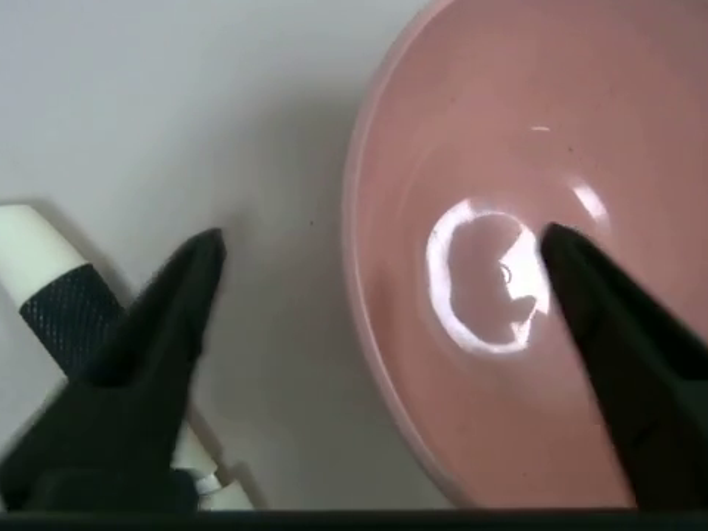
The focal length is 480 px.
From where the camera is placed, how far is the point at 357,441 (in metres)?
0.168

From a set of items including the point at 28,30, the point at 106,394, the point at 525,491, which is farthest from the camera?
the point at 28,30

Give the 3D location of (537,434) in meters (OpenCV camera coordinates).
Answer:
(0.061, 0.056, 0.158)

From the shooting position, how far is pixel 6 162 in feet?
0.520

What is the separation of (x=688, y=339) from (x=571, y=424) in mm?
88

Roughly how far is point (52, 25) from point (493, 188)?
16.7 centimetres

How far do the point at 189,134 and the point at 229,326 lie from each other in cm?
7.1

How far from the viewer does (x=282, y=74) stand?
186 mm

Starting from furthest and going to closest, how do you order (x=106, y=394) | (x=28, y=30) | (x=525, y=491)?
(x=28, y=30), (x=525, y=491), (x=106, y=394)

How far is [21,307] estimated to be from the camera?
0.468ft

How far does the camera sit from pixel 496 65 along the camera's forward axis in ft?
0.488

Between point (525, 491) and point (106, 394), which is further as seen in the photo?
point (525, 491)

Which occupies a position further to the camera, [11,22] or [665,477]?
[11,22]

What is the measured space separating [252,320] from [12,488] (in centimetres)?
10.6

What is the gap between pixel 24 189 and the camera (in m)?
0.158

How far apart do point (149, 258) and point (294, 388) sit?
67mm

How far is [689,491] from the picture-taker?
0.072m

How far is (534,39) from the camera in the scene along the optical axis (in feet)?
0.476

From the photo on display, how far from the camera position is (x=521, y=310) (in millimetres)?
171

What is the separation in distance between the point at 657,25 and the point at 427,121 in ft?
0.223

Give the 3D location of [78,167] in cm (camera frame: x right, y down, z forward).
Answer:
(-9.4, -3.4, 16.3)

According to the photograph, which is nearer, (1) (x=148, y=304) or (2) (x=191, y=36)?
(1) (x=148, y=304)

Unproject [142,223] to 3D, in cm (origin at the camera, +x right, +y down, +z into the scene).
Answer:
(-7.3, -1.4, 16.5)
